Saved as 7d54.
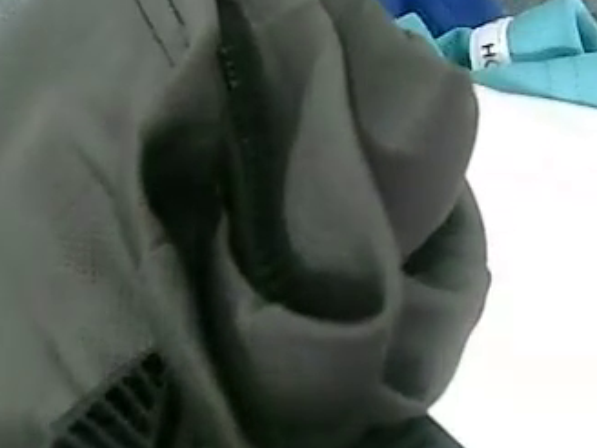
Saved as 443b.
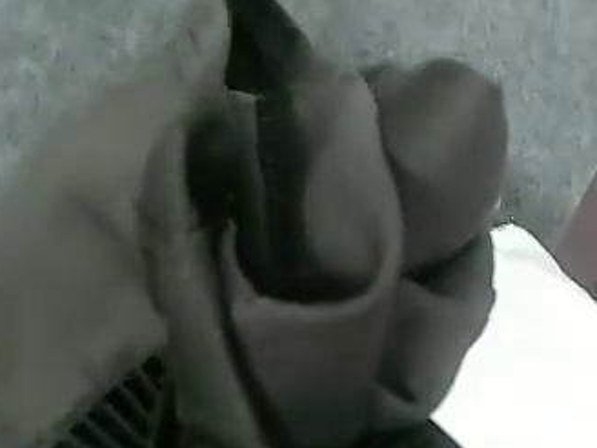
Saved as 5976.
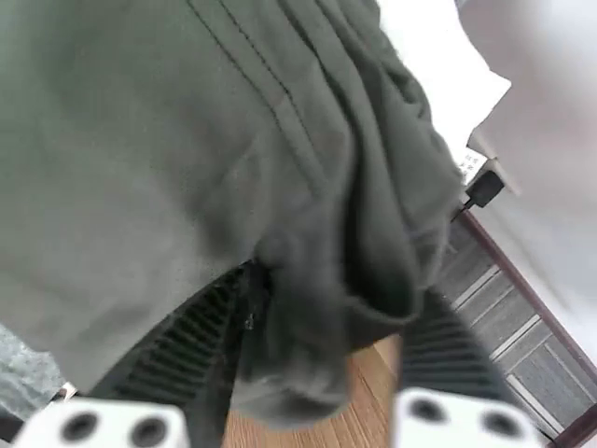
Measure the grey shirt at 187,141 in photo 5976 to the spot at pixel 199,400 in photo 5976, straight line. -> ~3.3 inches
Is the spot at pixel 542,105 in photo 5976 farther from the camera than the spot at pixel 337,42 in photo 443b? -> yes
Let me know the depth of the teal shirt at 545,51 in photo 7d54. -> ~8.9 inches
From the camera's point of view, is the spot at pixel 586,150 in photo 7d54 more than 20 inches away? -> no
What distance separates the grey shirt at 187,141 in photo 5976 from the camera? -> ~5.5 inches
